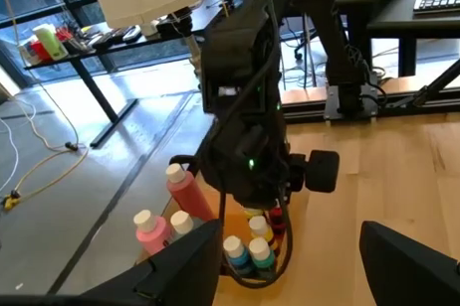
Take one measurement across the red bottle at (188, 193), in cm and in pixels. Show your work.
Physical size ≈ 4.3 cm
Edge pixels: (176, 200), (198, 188)
Size in pixels = √((198 − 176)² + (200 − 188)²) = 25 px
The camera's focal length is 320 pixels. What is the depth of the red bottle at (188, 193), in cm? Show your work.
Depth = focal length × physical size ÷ size in pixels = 320 × 4.3 ÷ 25 = 55.0 cm
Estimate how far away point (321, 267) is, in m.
0.53
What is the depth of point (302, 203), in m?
0.64
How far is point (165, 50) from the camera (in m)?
3.67
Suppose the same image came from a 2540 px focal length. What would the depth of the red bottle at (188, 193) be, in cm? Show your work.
Depth = focal length × physical size ÷ size in pixels = 2540 × 4.3 ÷ 25 = 436.9 cm
